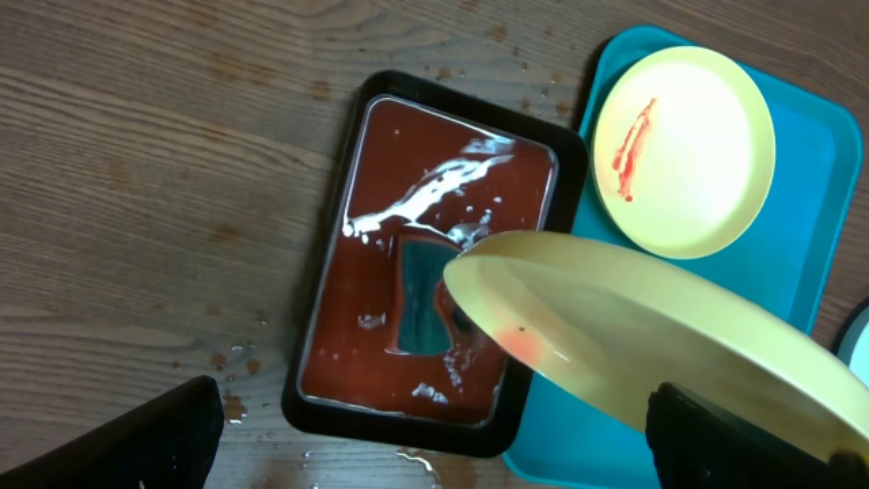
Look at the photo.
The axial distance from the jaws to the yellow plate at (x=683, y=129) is 34.5 cm.
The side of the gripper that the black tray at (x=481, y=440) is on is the right.
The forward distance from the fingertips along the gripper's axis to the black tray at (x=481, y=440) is 19.4 cm.
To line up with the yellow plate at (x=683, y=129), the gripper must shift right.
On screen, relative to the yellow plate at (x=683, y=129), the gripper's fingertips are lower.
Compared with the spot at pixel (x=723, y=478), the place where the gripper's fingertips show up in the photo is higher.
